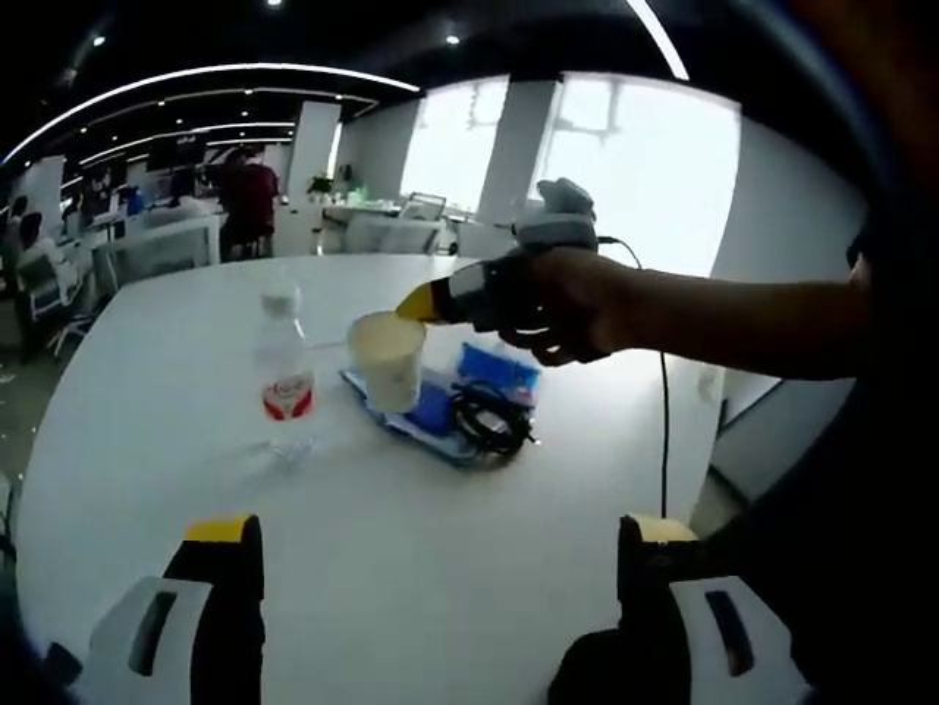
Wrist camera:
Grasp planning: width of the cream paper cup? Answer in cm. It's about 6.3 cm across.
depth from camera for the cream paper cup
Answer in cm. About 27.0 cm from the camera.
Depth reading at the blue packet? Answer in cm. It's 48.4 cm away.
